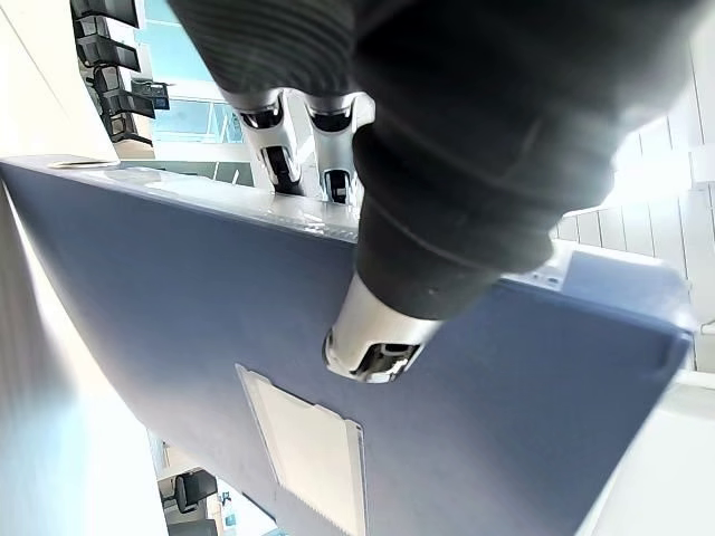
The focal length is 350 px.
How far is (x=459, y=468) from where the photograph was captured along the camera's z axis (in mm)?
125

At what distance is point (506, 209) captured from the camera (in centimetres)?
6.2

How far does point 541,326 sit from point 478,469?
6.4 centimetres

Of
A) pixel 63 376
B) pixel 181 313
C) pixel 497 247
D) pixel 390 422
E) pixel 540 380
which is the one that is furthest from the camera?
pixel 63 376

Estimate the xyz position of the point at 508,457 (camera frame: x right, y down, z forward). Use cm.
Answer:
(4.6, 5.4, 11.2)

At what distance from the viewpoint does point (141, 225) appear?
14.4 centimetres

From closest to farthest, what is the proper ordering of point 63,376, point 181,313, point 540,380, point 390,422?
point 540,380 < point 390,422 < point 181,313 < point 63,376

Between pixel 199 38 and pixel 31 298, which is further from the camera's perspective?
pixel 31 298

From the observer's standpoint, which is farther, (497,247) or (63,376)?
(63,376)

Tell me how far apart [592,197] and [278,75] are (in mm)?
83

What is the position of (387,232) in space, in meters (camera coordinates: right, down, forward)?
(0.005, -0.012, 0.072)

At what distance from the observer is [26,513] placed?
13.4cm

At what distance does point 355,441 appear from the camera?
0.15 meters

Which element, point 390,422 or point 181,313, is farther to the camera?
point 181,313

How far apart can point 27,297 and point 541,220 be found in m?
0.24

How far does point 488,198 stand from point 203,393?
197mm

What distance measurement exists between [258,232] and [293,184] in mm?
46

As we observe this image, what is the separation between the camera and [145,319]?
188 millimetres

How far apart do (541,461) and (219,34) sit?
0.467ft

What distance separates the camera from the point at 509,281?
8.5 centimetres

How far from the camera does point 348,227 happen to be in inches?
4.32

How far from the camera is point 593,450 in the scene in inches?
3.81

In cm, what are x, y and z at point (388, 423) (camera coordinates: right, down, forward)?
(0.9, 5.1, 13.2)
